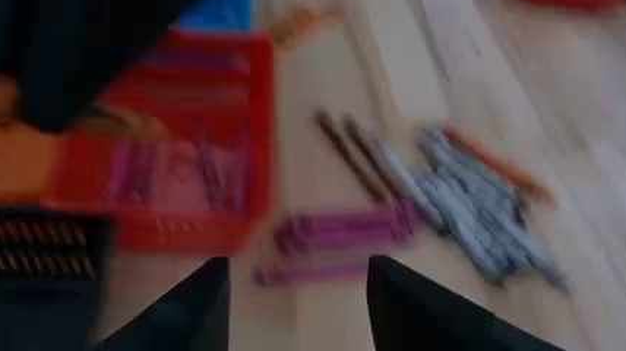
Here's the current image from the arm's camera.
Wrist-cam up/down from the tool axis toward the red basket at pixel (199, 84) ... up
left/right shift for the red basket at pixel (199, 84) (inches; use signs: + is right) ... -2.0
forward distance from the fingertips along the gripper's axis to the red basket at pixel (199, 84) (inches) ... 9.8
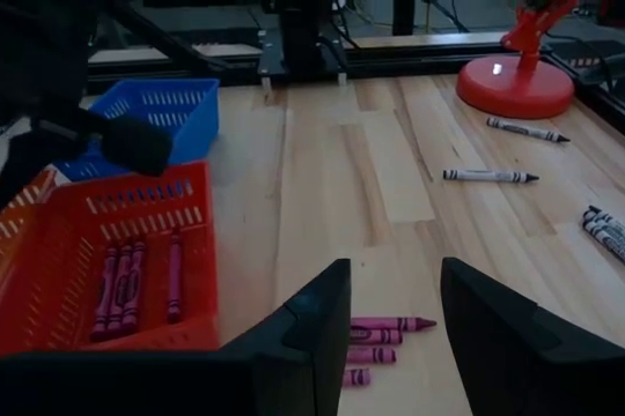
Wrist-cam up/down from the tool axis toward the blue basket at pixel (175, 103) ... up
left/right shift for the grey crayon at pixel (497, 123) (inches; count right as positive) ... 5.8
forward distance from the fingertips along the gripper's axis to the blue basket at pixel (175, 103) (inches) ... 13.5
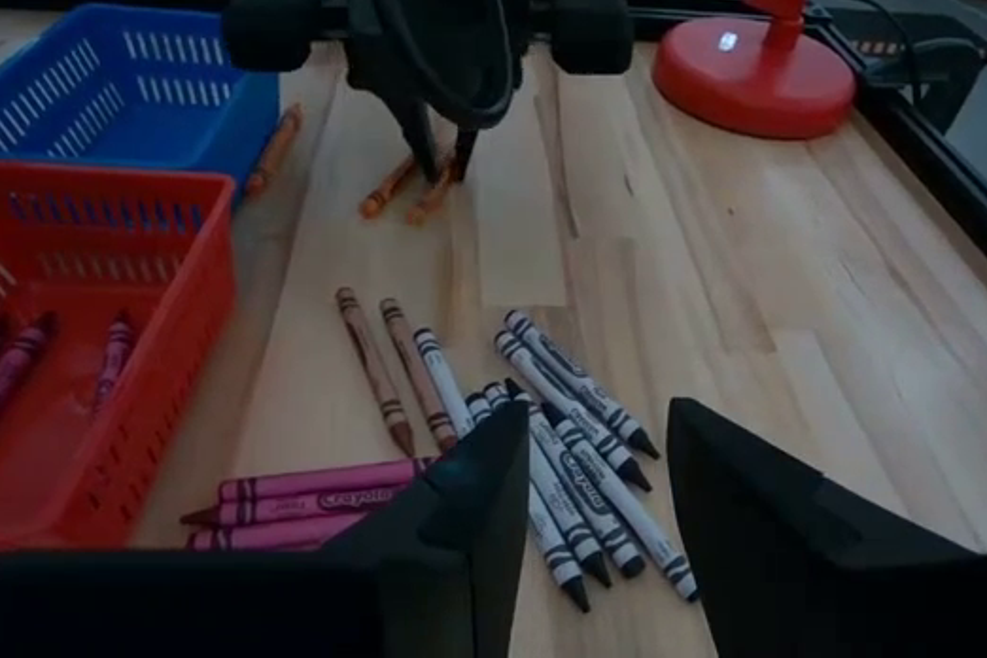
left/right shift for the crayon at pixel (346, 299) (inches; count right as positive) ... -3.9
forward distance from the fingertips along the gripper's axis to the crayon at pixel (346, 299) (inches) ... 6.6
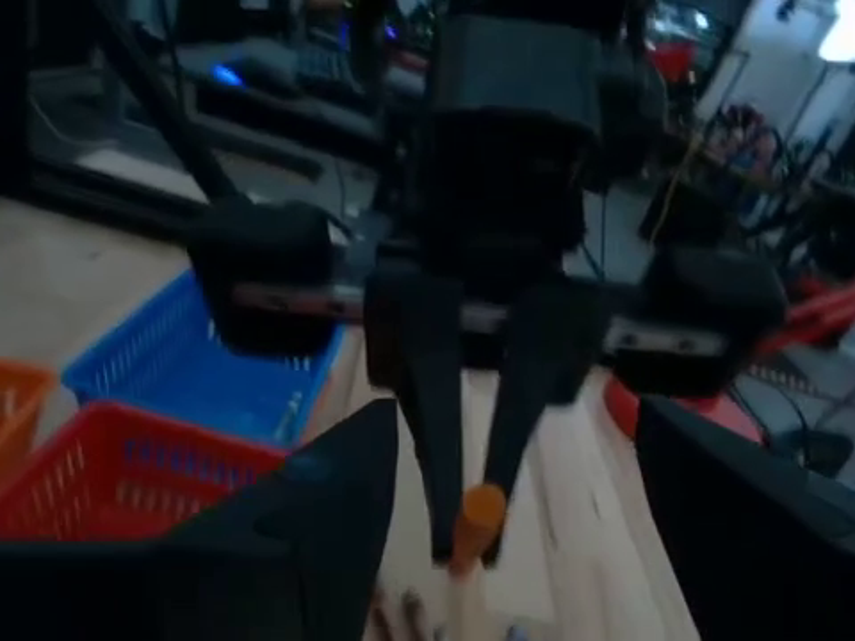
left/right shift for the blue tray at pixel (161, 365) (inches; positive means right) ... -7.9
forward distance from the fingertips along the gripper's axis to the blue tray (inches) ... 9.1
